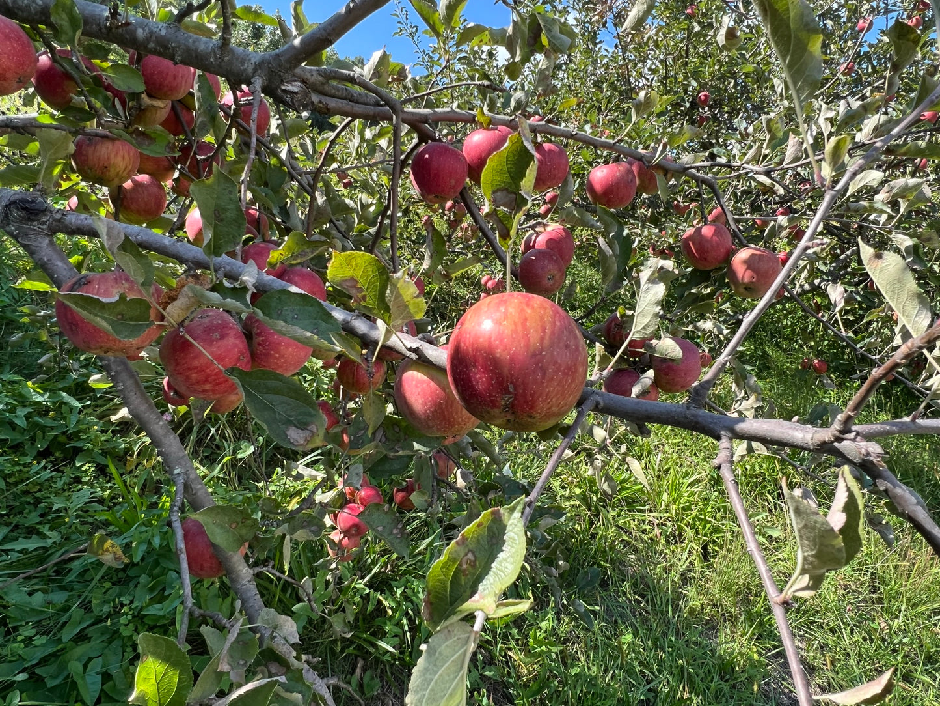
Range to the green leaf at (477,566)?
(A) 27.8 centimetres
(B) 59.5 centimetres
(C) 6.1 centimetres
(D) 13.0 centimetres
A
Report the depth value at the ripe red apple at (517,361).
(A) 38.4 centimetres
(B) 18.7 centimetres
A
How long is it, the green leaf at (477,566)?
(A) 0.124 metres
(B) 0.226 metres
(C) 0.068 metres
C
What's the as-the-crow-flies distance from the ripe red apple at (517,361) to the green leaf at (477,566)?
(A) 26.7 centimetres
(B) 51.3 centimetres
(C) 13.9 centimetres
C
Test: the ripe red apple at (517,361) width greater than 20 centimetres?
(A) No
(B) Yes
A
